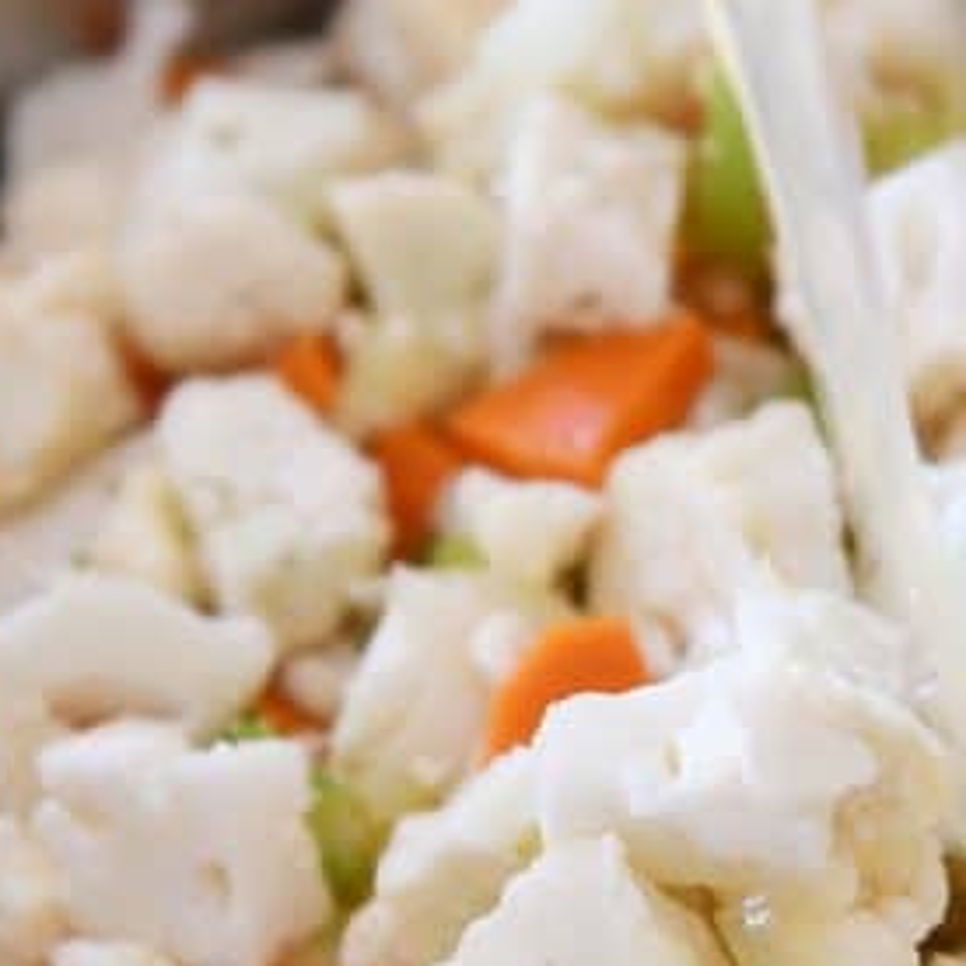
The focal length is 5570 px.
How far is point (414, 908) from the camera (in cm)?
47.0
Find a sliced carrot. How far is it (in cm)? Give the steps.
Position in the image: (589, 400)
Opposite edges: (467, 453), (715, 348)
Size in the image = sqrt((715 - 467)^2 + (453 - 348)^2) = 269 px
Actual size: about 2.5 cm
Depth = focal length * actual size / size in the image = 5570 * 2.5 / 269 = 51.8 cm
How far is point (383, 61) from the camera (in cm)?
56.2
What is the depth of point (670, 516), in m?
0.49
